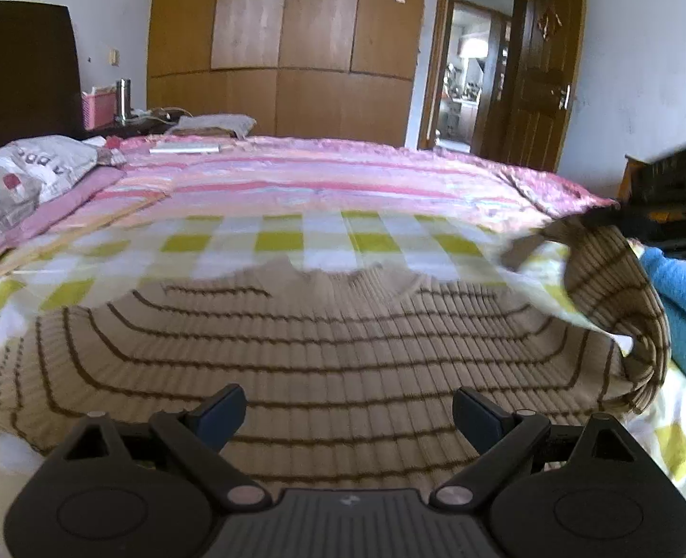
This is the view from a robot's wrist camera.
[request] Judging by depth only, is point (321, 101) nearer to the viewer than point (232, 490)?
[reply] No
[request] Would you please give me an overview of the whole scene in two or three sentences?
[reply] The view is of a bedroom, where a tan sweater with dark stripes lies on a bed covered with a yellow-and-white checked sheet and a pink patterned cloth. A black gripper fills the bottom of the view, and another dark device at the right is lifting a sleeve. Behind the bed are wooden panels and a brown door leading to another room.
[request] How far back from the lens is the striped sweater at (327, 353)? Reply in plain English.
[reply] Roughly 246 mm from the viewpoint.
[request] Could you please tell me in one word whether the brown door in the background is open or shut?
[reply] Open
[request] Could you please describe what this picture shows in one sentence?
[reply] A striped, ribbed sweater is spread out on a bed, with a black gripper in the foreground and another dark robotic part at the right holding up one sleeve.
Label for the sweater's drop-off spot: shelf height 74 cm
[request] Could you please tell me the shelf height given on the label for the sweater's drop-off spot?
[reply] The shelf height given on the label is 74 cm.
